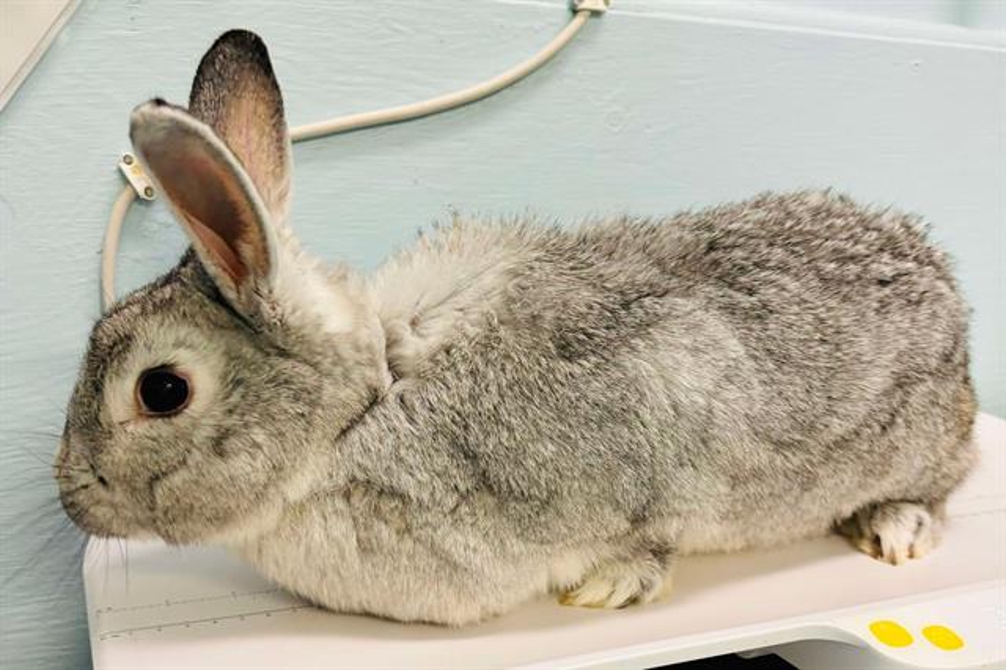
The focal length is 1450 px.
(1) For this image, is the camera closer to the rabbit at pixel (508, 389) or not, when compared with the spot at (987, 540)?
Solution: yes
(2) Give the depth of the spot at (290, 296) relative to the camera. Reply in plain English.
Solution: Looks like 60.6 cm.
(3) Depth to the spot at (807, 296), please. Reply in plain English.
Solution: Close to 67.0 cm.
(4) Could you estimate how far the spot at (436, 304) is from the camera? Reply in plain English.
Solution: Its depth is about 65.4 cm.
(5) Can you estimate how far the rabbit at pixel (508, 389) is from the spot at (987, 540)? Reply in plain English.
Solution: I'd say 27.7 cm.
